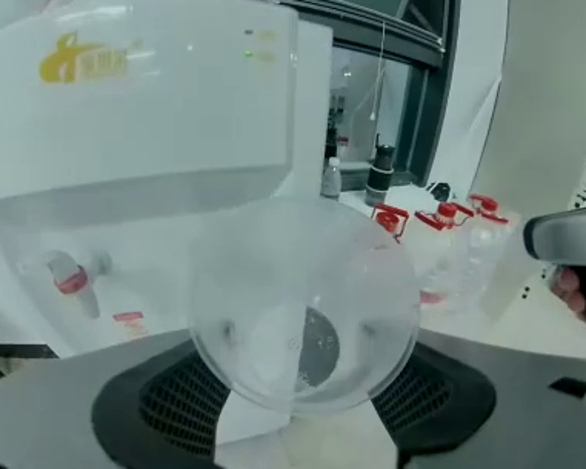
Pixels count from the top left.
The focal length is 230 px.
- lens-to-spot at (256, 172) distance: 157 millimetres
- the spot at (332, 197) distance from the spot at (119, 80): 659 millimetres
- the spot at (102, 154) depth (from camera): 108 millimetres
